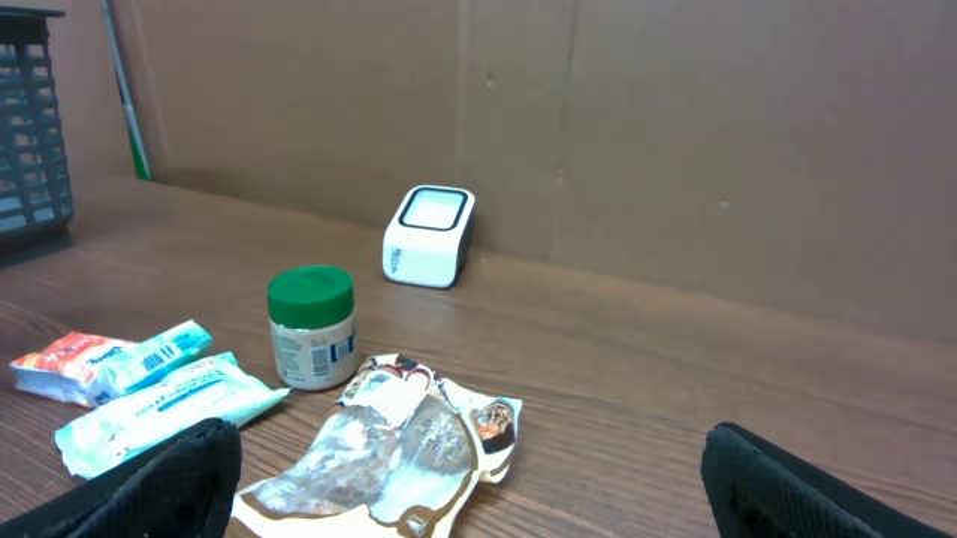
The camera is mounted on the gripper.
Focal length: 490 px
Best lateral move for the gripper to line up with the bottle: left.
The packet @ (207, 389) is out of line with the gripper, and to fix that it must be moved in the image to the right.
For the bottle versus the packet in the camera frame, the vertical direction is up.
